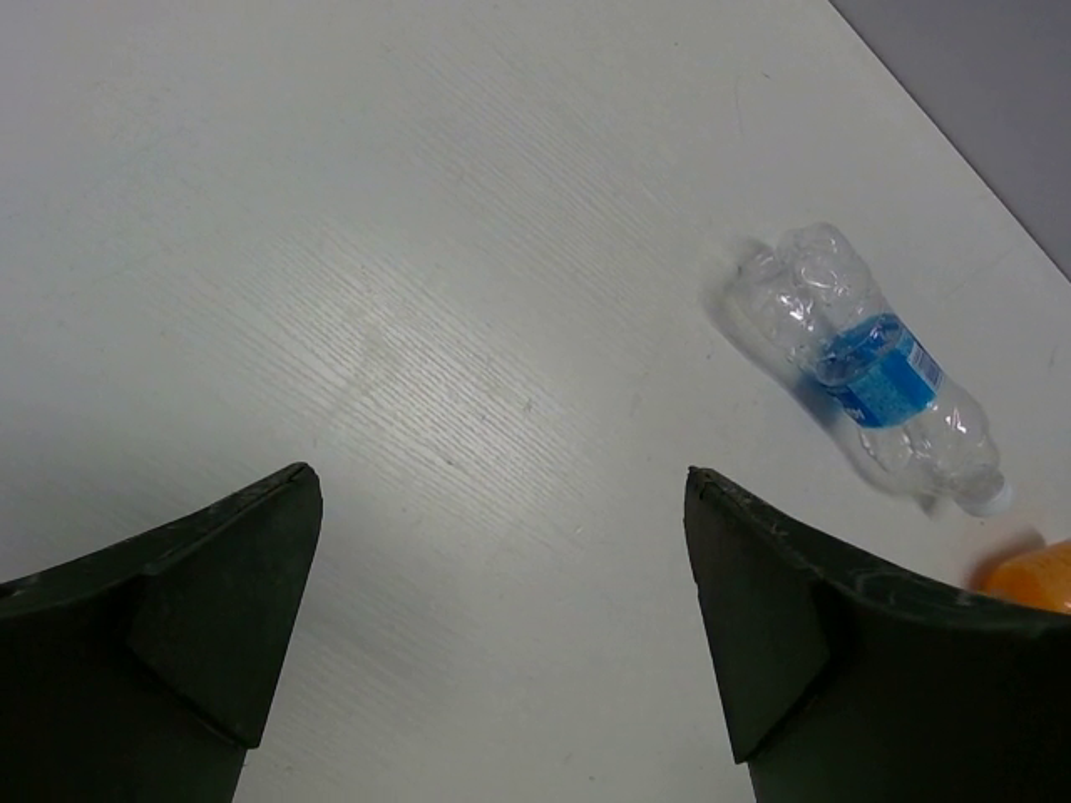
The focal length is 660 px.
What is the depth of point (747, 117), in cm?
41.1
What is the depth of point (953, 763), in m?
0.060
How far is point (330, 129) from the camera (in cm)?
32.4
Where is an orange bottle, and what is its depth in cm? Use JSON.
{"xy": [1035, 577], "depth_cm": 42.5}
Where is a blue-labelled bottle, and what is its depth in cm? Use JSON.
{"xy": [809, 293], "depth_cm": 38.2}
